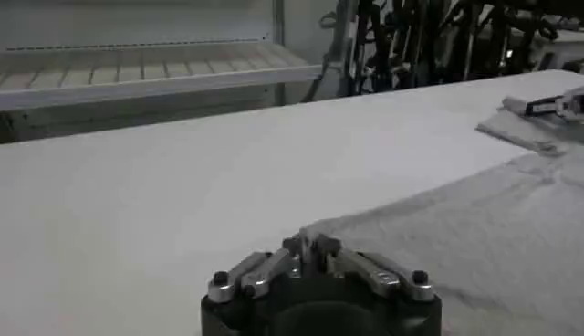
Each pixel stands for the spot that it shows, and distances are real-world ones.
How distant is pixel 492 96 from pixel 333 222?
48.3cm

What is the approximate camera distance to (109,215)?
24.9cm

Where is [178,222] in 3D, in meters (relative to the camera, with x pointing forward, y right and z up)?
(0.246, -0.094, -0.041)

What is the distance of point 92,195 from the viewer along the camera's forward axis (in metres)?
0.269

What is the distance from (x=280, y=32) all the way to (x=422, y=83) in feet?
2.320

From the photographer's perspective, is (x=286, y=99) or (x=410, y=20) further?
(x=286, y=99)

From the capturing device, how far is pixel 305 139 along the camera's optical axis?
0.375m

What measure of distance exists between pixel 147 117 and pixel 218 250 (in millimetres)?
1016

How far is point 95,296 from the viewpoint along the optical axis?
0.618 feet

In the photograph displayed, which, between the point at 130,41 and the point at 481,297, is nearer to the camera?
the point at 481,297

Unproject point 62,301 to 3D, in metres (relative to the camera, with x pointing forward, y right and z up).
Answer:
(0.185, -0.143, -0.080)

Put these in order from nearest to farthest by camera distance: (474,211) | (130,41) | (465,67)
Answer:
(474,211), (130,41), (465,67)

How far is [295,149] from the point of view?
1.164ft

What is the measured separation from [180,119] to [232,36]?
36.4 centimetres

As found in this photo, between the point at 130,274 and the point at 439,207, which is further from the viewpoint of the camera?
the point at 439,207

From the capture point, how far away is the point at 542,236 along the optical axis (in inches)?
9.76

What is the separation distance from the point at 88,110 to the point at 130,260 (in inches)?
39.67

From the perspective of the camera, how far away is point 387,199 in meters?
0.282

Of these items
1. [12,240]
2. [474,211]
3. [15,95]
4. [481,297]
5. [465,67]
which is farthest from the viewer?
[465,67]

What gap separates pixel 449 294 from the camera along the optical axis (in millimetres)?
198

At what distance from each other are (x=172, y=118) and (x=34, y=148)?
82.9 centimetres

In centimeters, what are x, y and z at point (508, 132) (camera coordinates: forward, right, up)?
(41.1, 29.7, 5.4)

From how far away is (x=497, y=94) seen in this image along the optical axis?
0.562 meters
